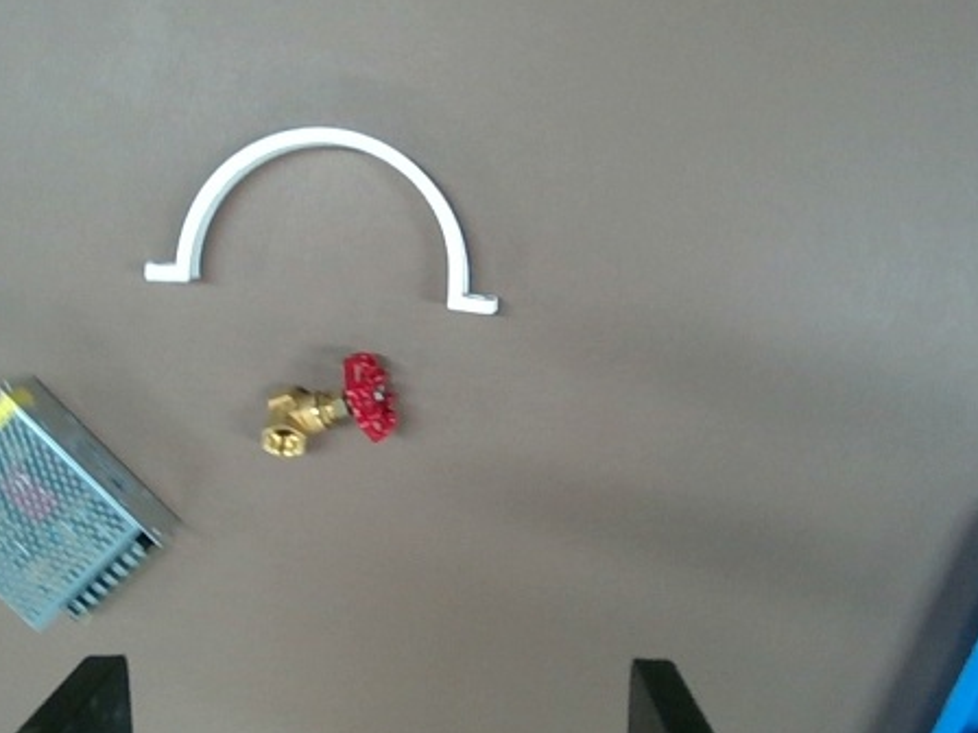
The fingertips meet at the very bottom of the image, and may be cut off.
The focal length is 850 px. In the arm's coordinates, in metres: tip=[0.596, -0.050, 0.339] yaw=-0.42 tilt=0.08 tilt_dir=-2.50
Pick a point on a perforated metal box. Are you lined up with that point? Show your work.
Perforated metal box: pixel (36, 505)
Spot straight below the gripper: (438, 397)
Error right in the picture ~ -0.238 m
Error up in the picture ~ -0.057 m
Picture right, in the arm's axes = (cos(yaw), sin(yaw)) = (cos(-0.42), sin(-0.42)) = (0.913, -0.408)
Picture up, in the arm's axes = (-sin(yaw), cos(yaw)) = (0.408, 0.913)
Move = error right * picture right + error up * picture up = -0.238 * (0.913, -0.408) + (-0.057) * (0.408, 0.913) = (-0.241, 0.045) m
Target = tip + move = (0.596, -0.050) + (-0.241, 0.045) = (0.355, -0.005) m
Length of the move = sqrt((-0.241)**2 + 0.045**2) = 0.245 m
Lined up (within 0.02 m)? 0.245 >= 0.02, so no
